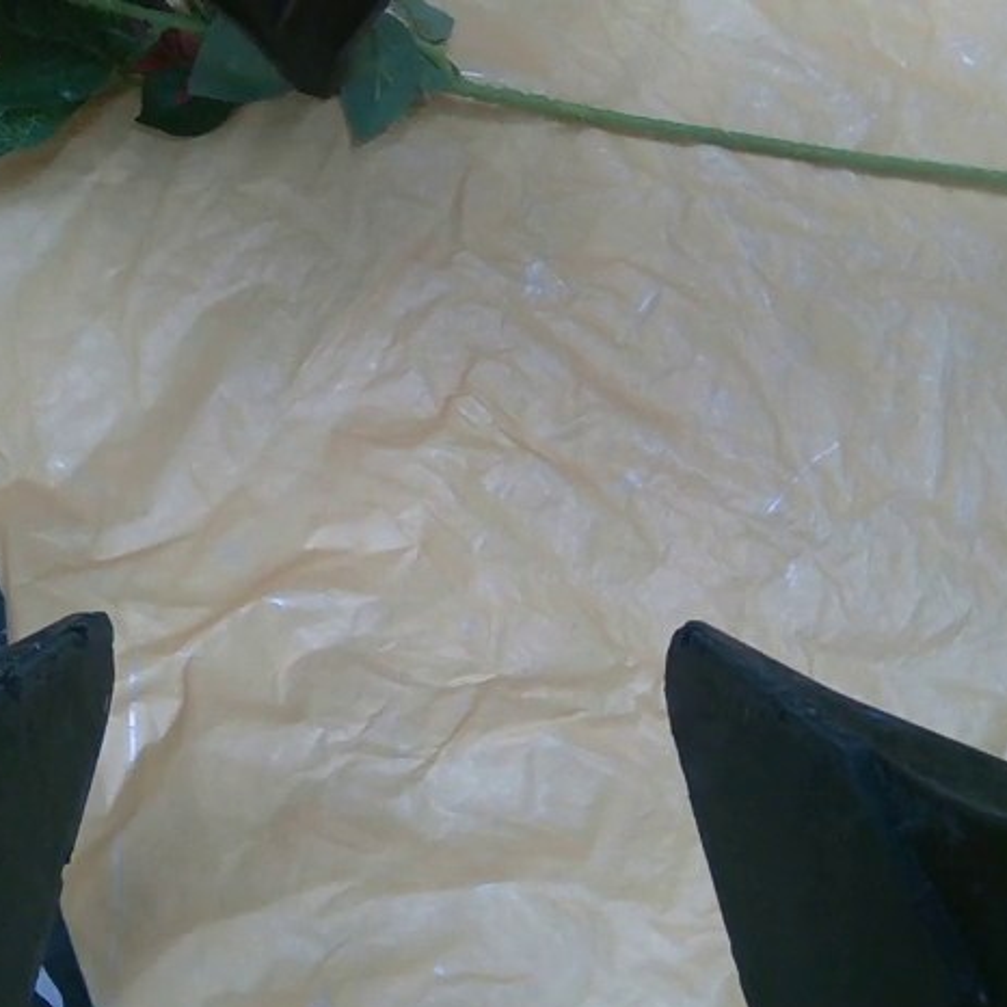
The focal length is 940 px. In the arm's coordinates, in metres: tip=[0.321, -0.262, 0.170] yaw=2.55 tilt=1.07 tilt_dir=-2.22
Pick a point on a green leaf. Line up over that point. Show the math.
Green leaf: pixel (236, 76)
Spot straight below the gripper: (343, 672)
Gap right in the image ≈ -0.038 m
Gap up in the image ≈ 0.194 m
Image right, in the arm's axes = (cos(yaw), sin(yaw)) = (cos(2.55), sin(2.55)) = (-0.830, 0.558)
Image up, in the arm's axes = (-sin(yaw), cos(yaw)) = (-0.558, -0.830)
Move = gap right × image right + gap up × image up = -0.038 × (-0.830, 0.558) + 0.194 × (-0.558, -0.830) = (-0.077, -0.182) m
Target = tip + move = (0.321, -0.262) + (-0.077, -0.182) = (0.244, -0.444) m
Length of the move = √((-0.077)² + (-0.182)²) = 0.198 m
Lined up to begin with (within 0.02 m)? 0.198 ≥ 0.02, so no
